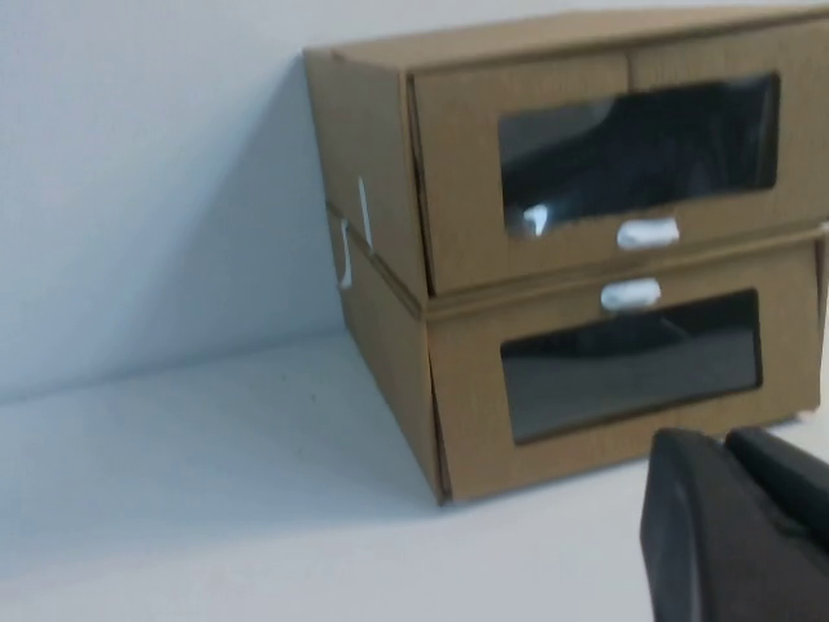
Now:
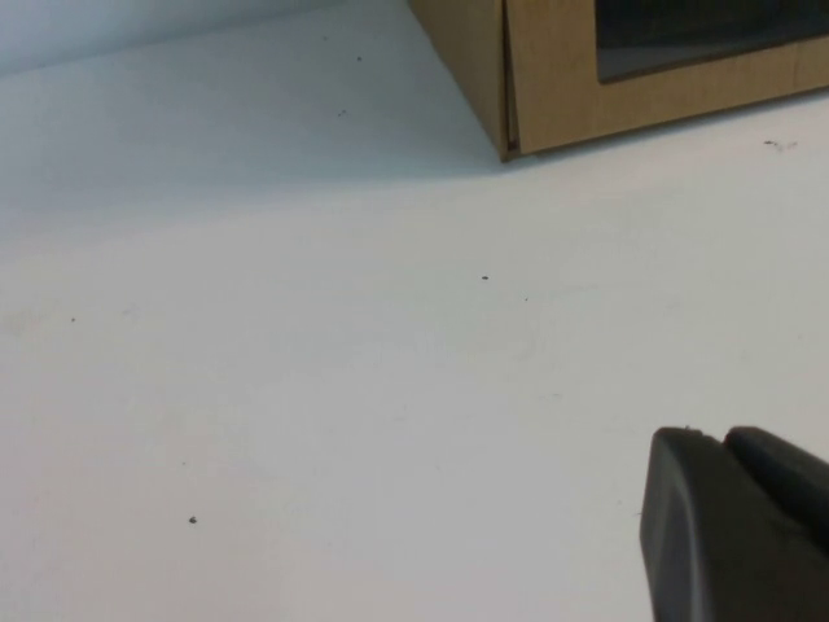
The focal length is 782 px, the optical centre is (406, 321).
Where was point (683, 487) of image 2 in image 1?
on the gripper
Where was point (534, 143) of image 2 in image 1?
[464, 492]
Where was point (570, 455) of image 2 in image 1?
out of view
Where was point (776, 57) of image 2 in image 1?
[657, 420]
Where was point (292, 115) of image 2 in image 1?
[255, 455]
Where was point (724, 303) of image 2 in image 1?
out of view
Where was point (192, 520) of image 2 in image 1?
out of view
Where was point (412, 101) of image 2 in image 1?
[361, 442]
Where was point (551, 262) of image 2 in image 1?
[482, 617]
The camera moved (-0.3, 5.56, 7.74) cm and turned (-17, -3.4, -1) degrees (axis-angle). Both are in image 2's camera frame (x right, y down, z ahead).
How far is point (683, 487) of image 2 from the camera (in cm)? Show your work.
In image 1: it moves with the camera, so can't triangulate
Depth by eye ≈ 9.6 cm
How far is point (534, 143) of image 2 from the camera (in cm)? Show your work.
In image 1: (464, 492)
Lens distortion: small
Corrected for the turn = (464, 492) rotated by (17, 3.4, 1) degrees = (509, 259)
Parallax in y = 259 − 143 = 116 px
Pixels from centre = 259 − 321 = -62 px
Depth = (focal length × move down − pixels from centre × move ahead) ÷ parallax = (782 × 5.56 − (-62) × 7.74) ÷ 116 = (4347.92 − (-479.88)) ÷ 116 = 4827.8 ÷ 116 = 41.6 cm
